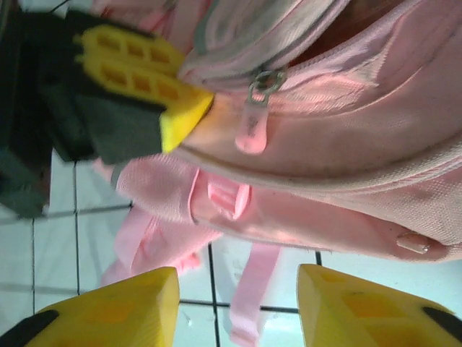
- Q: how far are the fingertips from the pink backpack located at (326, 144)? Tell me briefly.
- Distance from the fingertips to the pink backpack: 6 centimeters.
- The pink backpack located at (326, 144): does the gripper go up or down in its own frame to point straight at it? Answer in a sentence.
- In the gripper's own frame, pointing straight at the pink backpack located at (326, 144) requires the gripper to move up.
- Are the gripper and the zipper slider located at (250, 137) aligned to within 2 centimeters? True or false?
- False
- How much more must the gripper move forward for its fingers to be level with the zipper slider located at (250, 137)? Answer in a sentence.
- The forward offset of the zipper slider located at (250, 137) from the gripper's fingertips along the gripper's pointing direction is 5 centimeters.
